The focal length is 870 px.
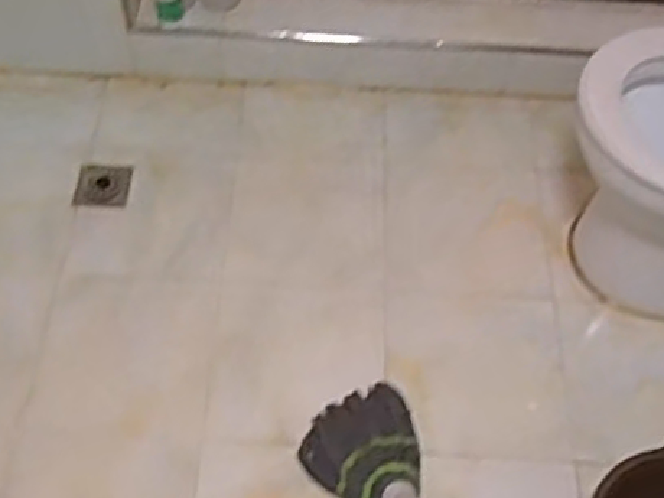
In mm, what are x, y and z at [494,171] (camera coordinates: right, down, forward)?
(315, -153, 1715)

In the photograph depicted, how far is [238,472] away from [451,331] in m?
0.424

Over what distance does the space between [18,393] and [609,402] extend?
998 millimetres

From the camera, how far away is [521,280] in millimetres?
1582

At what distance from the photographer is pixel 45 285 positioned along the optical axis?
1558 millimetres

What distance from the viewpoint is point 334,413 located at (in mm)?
1422

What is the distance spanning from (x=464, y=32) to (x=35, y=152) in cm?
93.0

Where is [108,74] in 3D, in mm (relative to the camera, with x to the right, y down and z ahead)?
(-477, -374, 1828)

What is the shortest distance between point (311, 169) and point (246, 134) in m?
0.167

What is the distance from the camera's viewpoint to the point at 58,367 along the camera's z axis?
145.6cm

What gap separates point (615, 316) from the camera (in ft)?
5.176

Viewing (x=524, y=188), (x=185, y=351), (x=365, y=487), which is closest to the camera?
(x=365, y=487)

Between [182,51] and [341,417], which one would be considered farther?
[182,51]

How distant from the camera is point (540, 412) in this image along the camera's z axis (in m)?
1.484

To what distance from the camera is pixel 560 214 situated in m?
1.686

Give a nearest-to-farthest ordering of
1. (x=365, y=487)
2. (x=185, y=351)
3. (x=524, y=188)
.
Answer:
(x=365, y=487)
(x=185, y=351)
(x=524, y=188)

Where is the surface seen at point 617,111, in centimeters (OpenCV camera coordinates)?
(40.9, -19.8, 127.6)

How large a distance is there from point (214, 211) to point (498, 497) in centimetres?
72.8

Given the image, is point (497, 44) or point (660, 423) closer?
point (660, 423)

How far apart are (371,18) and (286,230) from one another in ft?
1.637

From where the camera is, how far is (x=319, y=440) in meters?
1.390

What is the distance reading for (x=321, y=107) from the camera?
182.8 cm

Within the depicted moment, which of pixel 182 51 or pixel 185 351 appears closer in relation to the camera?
pixel 185 351
